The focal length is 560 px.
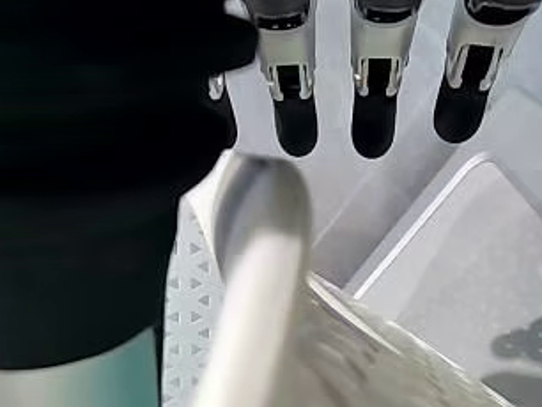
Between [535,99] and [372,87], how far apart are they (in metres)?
0.227

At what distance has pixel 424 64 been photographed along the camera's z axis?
359mm

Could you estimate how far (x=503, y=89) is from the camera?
356mm

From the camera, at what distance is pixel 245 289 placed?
0.304ft

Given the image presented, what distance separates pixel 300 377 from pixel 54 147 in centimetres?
5.5

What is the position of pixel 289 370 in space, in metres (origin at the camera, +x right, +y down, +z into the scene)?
(0.003, 0.025, 0.081)

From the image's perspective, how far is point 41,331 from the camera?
0.054 metres

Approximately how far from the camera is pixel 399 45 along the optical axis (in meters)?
0.162

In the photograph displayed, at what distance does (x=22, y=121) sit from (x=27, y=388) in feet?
0.092

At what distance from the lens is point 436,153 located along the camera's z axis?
37.7cm

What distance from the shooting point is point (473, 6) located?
12.8 cm

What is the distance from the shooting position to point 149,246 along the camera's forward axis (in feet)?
0.180

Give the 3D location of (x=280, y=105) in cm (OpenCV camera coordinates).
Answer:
(0.4, -3.2, 19.3)

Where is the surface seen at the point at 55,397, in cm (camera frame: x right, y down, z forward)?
(-2.2, 2.0, 5.8)

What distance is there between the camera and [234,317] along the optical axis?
0.086 metres

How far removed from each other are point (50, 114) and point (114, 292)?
0.060 feet
